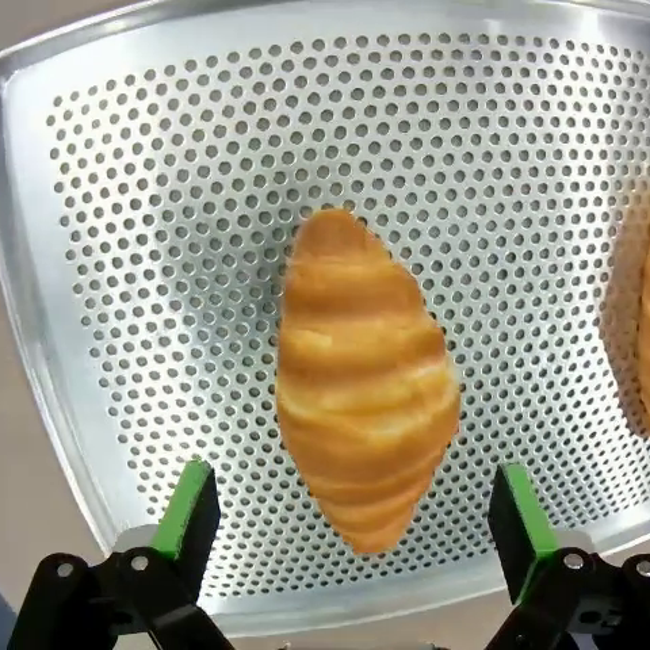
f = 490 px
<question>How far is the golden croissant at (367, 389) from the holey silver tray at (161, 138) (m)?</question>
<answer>My estimate is 0.12 meters.</answer>
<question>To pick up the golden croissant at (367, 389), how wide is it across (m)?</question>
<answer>Best guess: 0.06 meters.</answer>
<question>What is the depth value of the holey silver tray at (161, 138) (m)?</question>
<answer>0.16 meters from the camera.</answer>
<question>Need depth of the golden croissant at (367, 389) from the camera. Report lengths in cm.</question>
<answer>About 16 centimeters from the camera.</answer>
